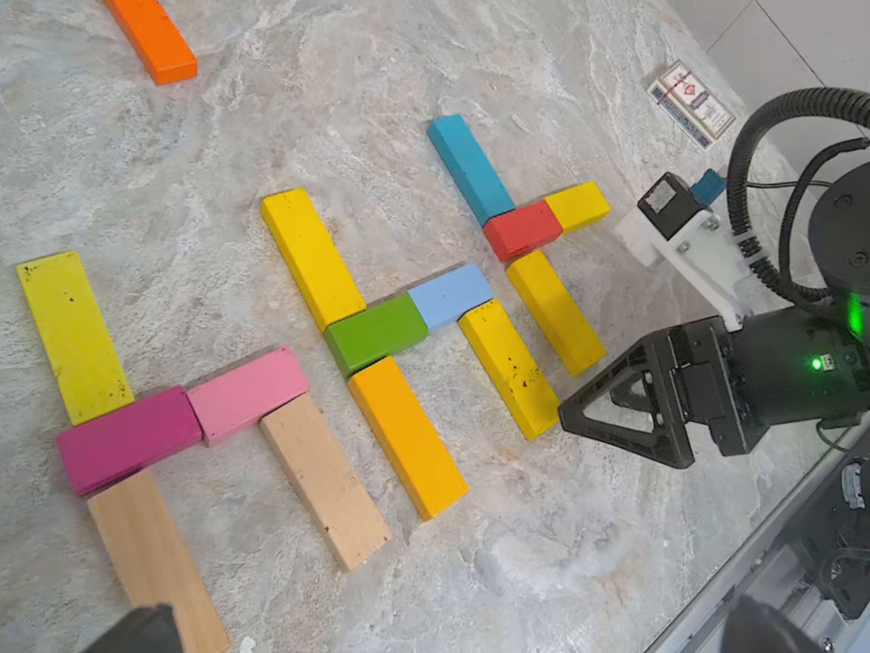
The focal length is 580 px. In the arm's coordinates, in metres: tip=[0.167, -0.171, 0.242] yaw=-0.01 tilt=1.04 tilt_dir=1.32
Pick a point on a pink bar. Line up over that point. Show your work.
Pink bar: pixel (248, 391)
Spot straight below the gripper: (271, 646)
Error right in the picture ≈ -0.031 m
Error up in the picture ≈ 0.114 m
Picture right, in the arm's axes = (cos(yaw), sin(yaw)) = (cos(-0.01), sin(-0.01)) = (1.000, -0.010)
Picture up, in the arm's axes = (-sin(yaw), cos(yaw)) = (0.010, 1.000)
Move = error right × picture right + error up × picture up = -0.031 × (1.000, -0.010) + 0.114 × (0.010, 1.000) = (-0.030, 0.114) m
Goal = tip + move = (0.167, -0.171) + (-0.030, 0.114) = (0.137, -0.057) m
Length of the move = √((-0.030)² + 0.114²) = 0.118 m
Lined up to begin with (within 0.02 m)? 0.118 ≥ 0.02, so no
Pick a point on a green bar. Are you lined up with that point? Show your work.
Green bar: pixel (377, 333)
Spot straight below the gripper: (271, 646)
Error right in the picture ≈ 0.037 m
Error up in the picture ≈ 0.157 m
Picture right, in the arm's axes = (cos(yaw), sin(yaw)) = (cos(-0.01), sin(-0.01)) = (1.000, -0.010)
Picture up, in the arm's axes = (-sin(yaw), cos(yaw)) = (0.010, 1.000)
Move = error right × picture right + error up × picture up = 0.037 × (1.000, -0.010) + 0.157 × (0.010, 1.000) = (0.039, 0.157) m
Goal = tip + move = (0.167, -0.171) + (0.039, 0.157) = (0.206, -0.014) m
Length of the move = √(0.039² + 0.157²) = 0.162 m
Lined up (within 0.02 m)? 0.162 ≥ 0.02, so no
